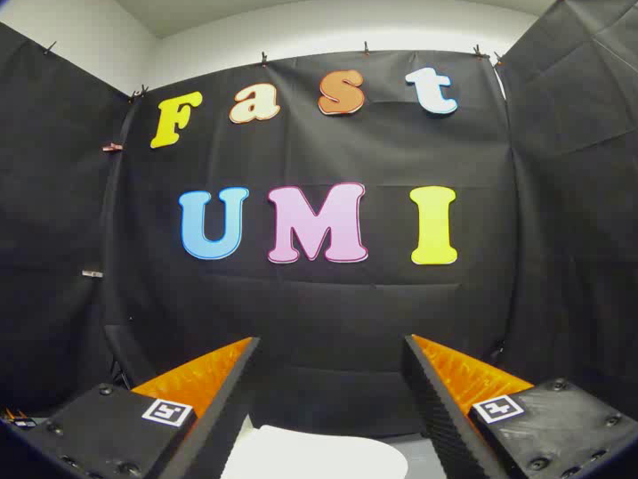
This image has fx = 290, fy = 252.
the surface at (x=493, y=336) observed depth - 81.7 cm
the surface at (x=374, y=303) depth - 90.9 cm
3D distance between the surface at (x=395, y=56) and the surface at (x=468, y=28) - 116.0 cm
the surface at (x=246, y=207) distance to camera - 105.0 cm
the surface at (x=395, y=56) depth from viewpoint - 104.6 cm
